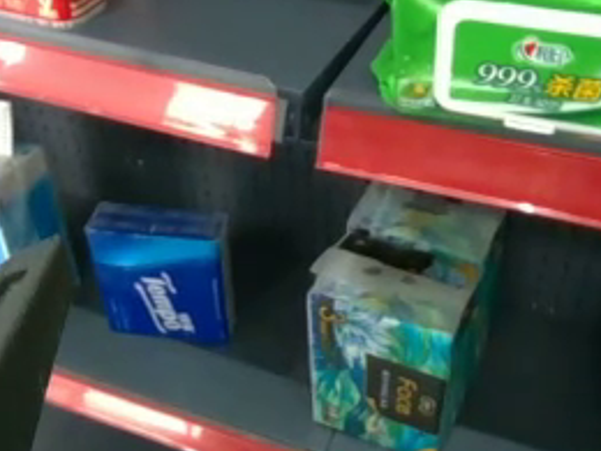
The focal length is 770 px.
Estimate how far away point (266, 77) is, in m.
0.489
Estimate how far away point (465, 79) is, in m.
0.430
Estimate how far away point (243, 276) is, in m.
0.959
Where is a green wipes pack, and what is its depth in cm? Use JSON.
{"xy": [576, 33], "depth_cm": 38.5}
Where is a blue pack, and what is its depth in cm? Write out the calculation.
Position in the image: (160, 253)
Opposite edges: (96, 268), (228, 280)
Size in pixels = sqrt((228 - 96)**2 + (280 - 268)**2) = 133 px
Actual size ~ 14.4 cm
Depth = focal length * actual size / size in pixels = 770 * 14.4 / 133 = 83.4 cm
